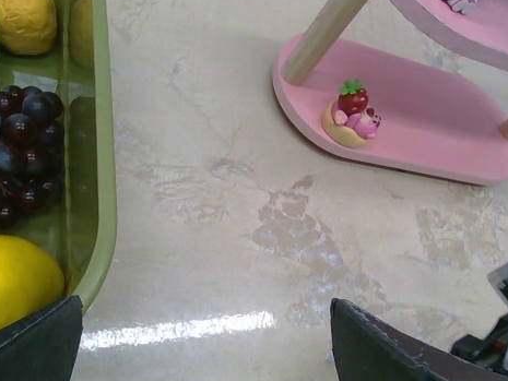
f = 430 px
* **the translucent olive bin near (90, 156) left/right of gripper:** Left
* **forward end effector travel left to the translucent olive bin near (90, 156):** 102 millimeters
